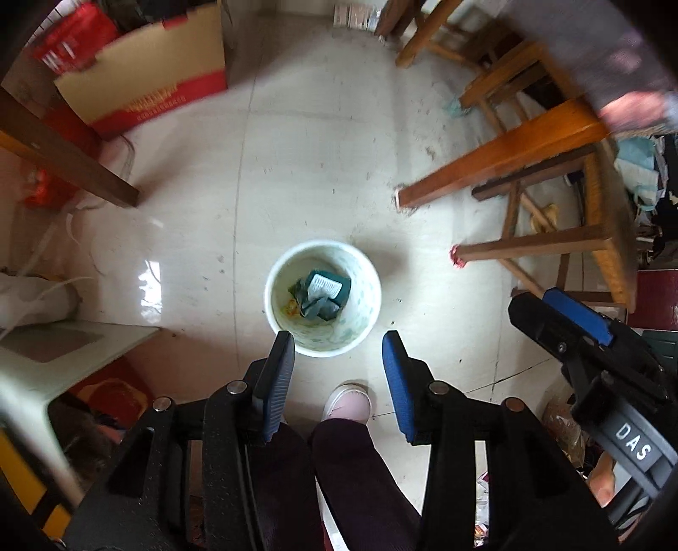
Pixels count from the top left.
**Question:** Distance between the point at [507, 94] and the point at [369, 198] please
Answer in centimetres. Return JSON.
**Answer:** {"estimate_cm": 65.2}

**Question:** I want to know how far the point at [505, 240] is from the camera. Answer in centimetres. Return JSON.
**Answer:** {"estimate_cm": 49.0}

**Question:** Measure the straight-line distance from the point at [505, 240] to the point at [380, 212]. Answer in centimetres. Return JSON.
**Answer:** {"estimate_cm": 29.9}

